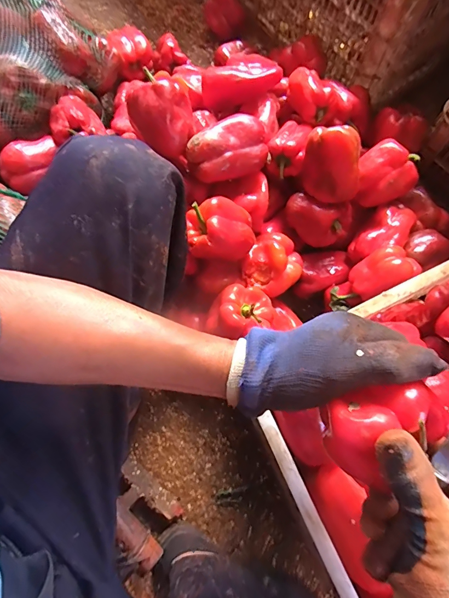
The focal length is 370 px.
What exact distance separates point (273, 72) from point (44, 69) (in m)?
0.414

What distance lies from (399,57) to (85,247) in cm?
74.5

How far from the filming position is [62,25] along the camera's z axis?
2.273 ft

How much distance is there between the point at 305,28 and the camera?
0.792 metres

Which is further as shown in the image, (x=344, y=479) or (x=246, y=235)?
(x=246, y=235)

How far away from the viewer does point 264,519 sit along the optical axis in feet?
1.987

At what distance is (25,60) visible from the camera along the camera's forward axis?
26.40 inches

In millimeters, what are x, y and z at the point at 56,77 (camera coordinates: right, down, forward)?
(-310, -410, 690)

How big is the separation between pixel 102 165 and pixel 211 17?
33.69 inches

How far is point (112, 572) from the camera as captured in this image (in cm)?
33.7

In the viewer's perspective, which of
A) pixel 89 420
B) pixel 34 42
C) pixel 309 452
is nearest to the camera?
pixel 89 420

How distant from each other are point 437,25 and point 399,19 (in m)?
0.139

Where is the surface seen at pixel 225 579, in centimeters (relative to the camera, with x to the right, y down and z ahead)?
(0.2, 35.9, 47.8)

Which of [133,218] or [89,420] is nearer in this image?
[133,218]

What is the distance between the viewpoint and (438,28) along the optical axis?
721 millimetres

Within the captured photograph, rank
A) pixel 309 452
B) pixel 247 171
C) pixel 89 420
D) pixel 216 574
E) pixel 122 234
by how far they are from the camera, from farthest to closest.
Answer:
1. pixel 247 171
2. pixel 216 574
3. pixel 309 452
4. pixel 89 420
5. pixel 122 234

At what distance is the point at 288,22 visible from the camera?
32.78 inches

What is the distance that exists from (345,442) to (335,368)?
1.93 inches

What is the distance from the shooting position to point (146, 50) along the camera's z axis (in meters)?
0.815

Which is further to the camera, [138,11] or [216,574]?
[138,11]

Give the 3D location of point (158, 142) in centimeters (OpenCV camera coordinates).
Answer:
(-9.8, -23.4, 55.7)

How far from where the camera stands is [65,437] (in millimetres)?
340

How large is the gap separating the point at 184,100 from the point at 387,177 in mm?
347
